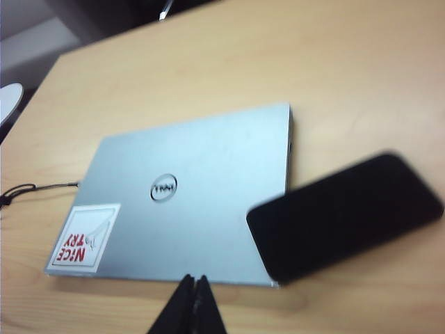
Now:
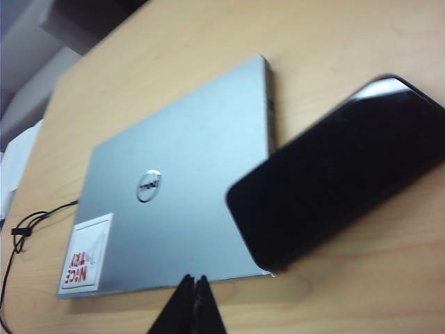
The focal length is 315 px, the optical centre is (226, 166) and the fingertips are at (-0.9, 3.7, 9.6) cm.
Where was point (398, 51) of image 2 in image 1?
[400, 132]
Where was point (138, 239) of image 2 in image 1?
[147, 233]
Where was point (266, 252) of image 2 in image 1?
[279, 268]
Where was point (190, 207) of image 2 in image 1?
[205, 216]
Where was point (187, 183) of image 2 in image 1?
[204, 194]
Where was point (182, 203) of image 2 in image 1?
[197, 211]
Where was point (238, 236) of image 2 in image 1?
[256, 251]
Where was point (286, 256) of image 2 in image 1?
[296, 273]
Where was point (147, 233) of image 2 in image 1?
[158, 230]
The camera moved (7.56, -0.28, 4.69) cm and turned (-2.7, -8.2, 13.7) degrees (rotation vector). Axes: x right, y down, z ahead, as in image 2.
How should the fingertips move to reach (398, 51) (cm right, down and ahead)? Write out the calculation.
Same point in image 1: (400, 132)
Lens distortion: small
Corrected for the turn = (400, 132) rotated by (2.7, 8.2, -13.7) degrees = (449, 63)
Disparity in x = 449 - 398 = 51 px
Pixels from centre = 449 - 226 = 223 px
Depth = (focal length · move right - pixels from centre · move ahead) / disparity = (315 · 7.56 - 223 · 4.69) / 51 = (2381.4 - 1045.87) / 51 = 1335.53 / 51 = 26.2 cm
Right of the camera ≈ 14.2 cm
Down from the camera ≈ -9.4 cm
Offset = (right, down, depth) - fingertips = (14.2, -9.4, 26.2) - (-0.9, 3.7, 9.6) = (15.1, -13.1, 16.6) cm
Between the fingers? no
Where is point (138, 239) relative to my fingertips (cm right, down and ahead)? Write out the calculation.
Same point in image 1: (147, 233)
Lens distortion: small
Corrected for the turn = (147, 233) rotated by (2.7, 8.2, -13.7) degrees = (209, 227)
Disparity in x = 209 - 138 = 71 px
Pixels from centre = 209 - 226 = -17 px
Depth = (focal length · move right - pixels from centre · move ahead) / disparity = (315 · 7.56 - (-17) · 4.69) / 71 = (2381.4 - (-79.73)) / 71 = 2461.13 / 71 = 34.7 cm
Right of the camera = (x - centre x) · depth / focal length = (138 - 226) · 34.7 / 315 = -9.7 cm
Down from the camera = (y - centre y) · depth / focal length = (239 - 166) · 34.7 / 315 = 8.0 cm
Offset = (right, down, depth) - fingertips = (-9.7, 8.0, 34.7) - (-0.9, 3.7, 9.6) = (-8.8, 4.3, 25.1) cm
Between the fingers? no
